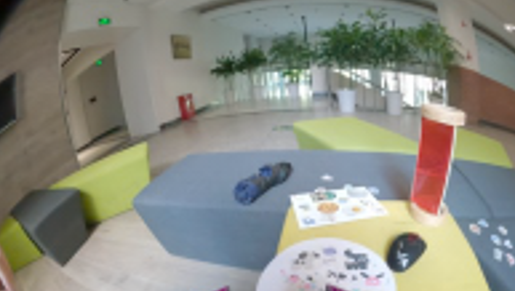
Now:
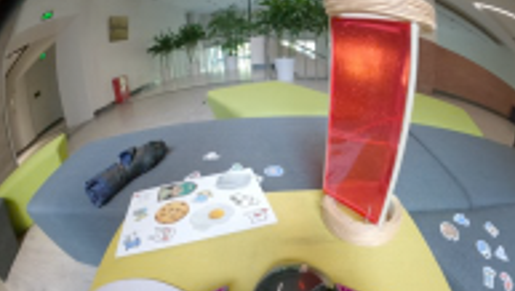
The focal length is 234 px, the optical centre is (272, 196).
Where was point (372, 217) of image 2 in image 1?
[434, 211]
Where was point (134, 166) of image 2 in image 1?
[272, 178]
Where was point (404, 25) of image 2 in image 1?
[452, 127]
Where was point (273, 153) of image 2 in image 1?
[368, 178]
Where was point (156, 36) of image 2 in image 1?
[218, 57]
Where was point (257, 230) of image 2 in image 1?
[380, 217]
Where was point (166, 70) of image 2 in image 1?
[230, 93]
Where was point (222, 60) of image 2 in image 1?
[283, 86]
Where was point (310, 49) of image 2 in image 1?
[366, 79]
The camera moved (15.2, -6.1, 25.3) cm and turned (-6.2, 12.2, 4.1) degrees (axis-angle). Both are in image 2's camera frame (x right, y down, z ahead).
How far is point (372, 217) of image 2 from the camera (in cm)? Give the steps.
In image 1: (434, 211)
Lens distortion: too large to triangulate
Estimated depth ≈ 23.8 cm
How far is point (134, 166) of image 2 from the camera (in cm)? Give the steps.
In image 1: (272, 178)
Lens distortion: too large to triangulate
Estimated depth ≈ 46.1 cm
